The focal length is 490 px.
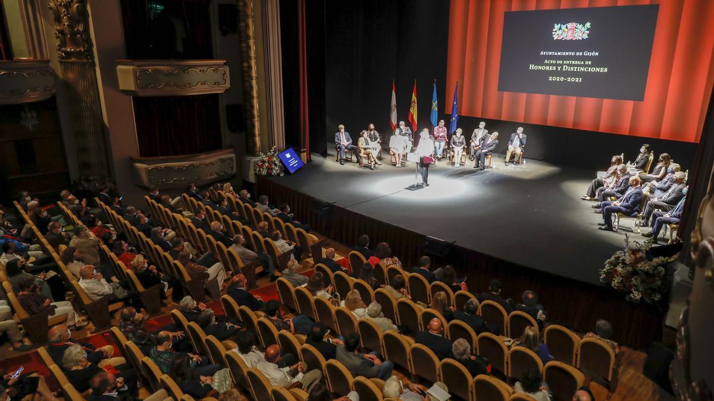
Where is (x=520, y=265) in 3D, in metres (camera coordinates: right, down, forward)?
(2.18, 0.87, 6.54)

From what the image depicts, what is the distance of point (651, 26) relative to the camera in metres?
9.91

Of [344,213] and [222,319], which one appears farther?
[344,213]

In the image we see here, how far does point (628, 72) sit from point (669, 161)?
2.73m

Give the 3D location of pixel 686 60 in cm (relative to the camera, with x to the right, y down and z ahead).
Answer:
(644, -275, 964)

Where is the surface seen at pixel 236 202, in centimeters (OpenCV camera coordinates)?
(-228, 3, 931)

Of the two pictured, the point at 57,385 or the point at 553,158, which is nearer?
the point at 57,385

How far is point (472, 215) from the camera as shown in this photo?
331 inches

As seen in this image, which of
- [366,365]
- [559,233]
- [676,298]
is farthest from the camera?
[559,233]

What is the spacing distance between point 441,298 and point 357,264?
6.49 ft

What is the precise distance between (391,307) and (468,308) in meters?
0.95

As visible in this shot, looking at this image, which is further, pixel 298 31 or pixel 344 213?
pixel 298 31

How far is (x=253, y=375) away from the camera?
393 cm

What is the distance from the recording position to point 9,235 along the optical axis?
24.7 feet

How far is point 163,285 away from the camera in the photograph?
6496mm

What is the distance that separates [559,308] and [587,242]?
1.46 metres

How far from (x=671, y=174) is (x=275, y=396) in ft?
25.0

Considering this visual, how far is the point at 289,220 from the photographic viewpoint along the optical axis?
8.34 meters

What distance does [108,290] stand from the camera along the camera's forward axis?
5.87 metres

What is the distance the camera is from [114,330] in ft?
14.9

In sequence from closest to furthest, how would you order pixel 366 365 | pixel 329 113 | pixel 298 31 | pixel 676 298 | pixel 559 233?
pixel 366 365
pixel 676 298
pixel 559 233
pixel 298 31
pixel 329 113

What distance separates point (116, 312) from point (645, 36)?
1079 centimetres

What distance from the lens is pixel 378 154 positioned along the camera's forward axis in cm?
1253
